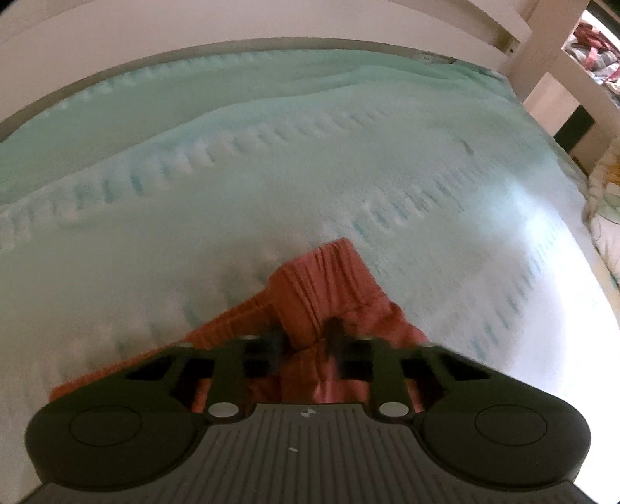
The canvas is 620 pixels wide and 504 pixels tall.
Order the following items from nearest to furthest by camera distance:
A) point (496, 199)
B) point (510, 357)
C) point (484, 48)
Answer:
point (510, 357) → point (496, 199) → point (484, 48)

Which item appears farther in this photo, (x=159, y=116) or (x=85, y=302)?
(x=159, y=116)

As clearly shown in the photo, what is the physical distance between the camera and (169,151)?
0.664 ft

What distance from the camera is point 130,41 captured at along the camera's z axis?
6.35 inches

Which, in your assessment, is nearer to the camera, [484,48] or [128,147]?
[128,147]

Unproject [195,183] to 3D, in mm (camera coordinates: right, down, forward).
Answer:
(-86, -57, 201)

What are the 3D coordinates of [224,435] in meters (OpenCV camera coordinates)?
(-0.018, 0.038, 0.053)

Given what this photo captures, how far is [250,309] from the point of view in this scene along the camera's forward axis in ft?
0.50

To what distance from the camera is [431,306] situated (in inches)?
8.49

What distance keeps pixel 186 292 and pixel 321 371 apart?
9.5cm

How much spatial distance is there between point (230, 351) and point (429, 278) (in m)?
0.19

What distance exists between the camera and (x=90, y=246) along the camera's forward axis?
15.7 centimetres

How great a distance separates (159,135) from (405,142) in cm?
25.7

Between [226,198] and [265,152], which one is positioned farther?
[265,152]

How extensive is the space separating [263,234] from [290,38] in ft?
0.88

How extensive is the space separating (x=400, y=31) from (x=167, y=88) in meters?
0.34

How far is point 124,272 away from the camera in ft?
0.52

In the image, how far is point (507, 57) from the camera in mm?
538

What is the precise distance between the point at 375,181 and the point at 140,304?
0.22 m

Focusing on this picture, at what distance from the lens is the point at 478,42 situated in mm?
424

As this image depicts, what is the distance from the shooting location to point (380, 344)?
96 millimetres

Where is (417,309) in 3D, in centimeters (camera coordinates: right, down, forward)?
(8.2, 3.7, 21.1)

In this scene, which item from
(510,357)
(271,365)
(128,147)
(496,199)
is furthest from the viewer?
(496,199)
